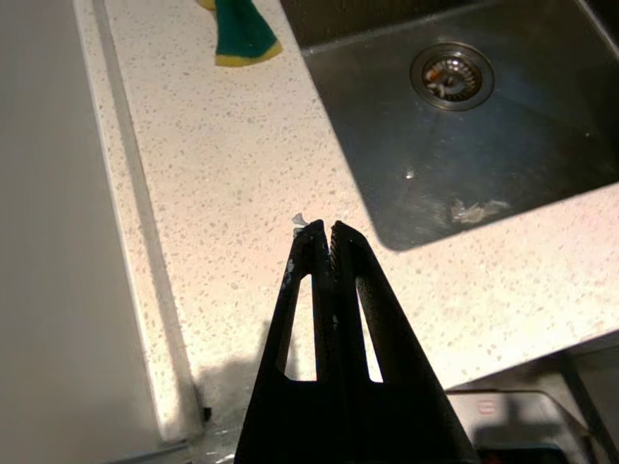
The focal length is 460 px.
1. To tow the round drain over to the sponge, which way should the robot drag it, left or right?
left
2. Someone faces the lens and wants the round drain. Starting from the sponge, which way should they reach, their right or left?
left
